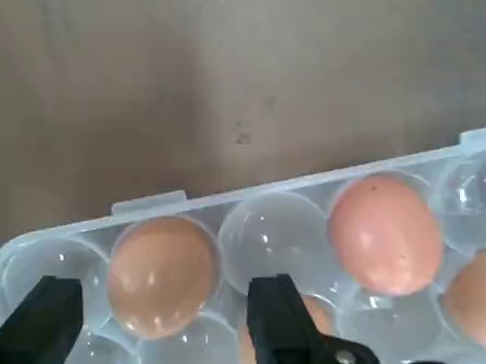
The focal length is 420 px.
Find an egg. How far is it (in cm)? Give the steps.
Pixel: (384, 232)
Edges: (358, 180), (414, 292)
Span in the image = √((414 − 358)² + (292 − 180)²) = 125 px
Physical span ≈ 4.7 cm
Distance = focal length × physical span / span in the image = 420 × 4.7 / 125 = 15.8 cm
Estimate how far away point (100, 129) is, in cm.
19.6
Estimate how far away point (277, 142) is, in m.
0.20
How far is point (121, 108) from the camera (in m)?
0.19
